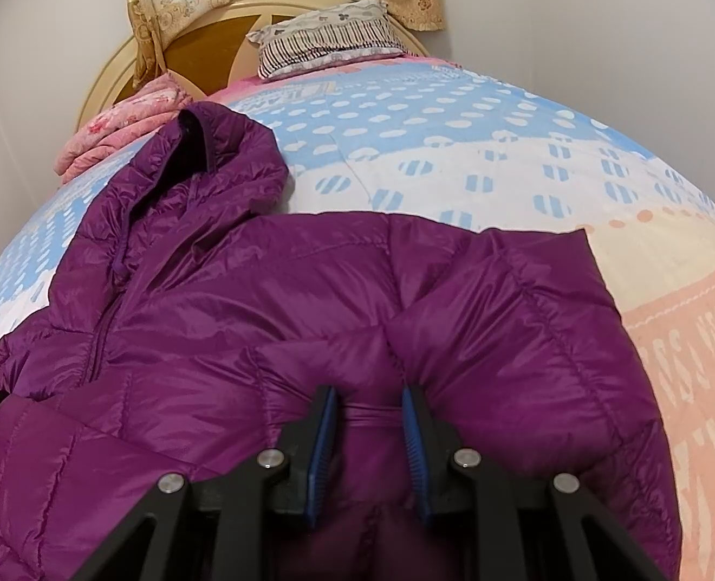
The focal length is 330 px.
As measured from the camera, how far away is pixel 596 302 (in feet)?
0.333

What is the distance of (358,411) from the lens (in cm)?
10.7

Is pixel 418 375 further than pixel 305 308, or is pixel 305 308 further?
pixel 305 308

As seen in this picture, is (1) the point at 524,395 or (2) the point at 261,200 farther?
(2) the point at 261,200

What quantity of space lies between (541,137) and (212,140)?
0.333 metres

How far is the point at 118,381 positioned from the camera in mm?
129

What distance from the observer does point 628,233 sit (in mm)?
165

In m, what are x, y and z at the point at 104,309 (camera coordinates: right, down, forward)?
(-0.172, 0.009, 0.177)

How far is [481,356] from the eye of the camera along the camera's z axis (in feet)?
0.346

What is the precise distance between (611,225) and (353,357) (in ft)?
0.636

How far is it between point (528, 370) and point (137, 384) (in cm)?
16.1

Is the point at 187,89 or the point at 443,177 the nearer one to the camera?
the point at 443,177

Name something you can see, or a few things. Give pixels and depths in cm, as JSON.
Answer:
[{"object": "jacket", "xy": [267, 333], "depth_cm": 13.3}]

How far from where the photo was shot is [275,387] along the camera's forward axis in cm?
11.7

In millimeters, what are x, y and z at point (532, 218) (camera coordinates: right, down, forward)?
(113, -49, 190)

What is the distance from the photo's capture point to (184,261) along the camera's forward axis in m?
0.175

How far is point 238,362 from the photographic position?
12.3cm

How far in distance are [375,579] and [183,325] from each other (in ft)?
0.434
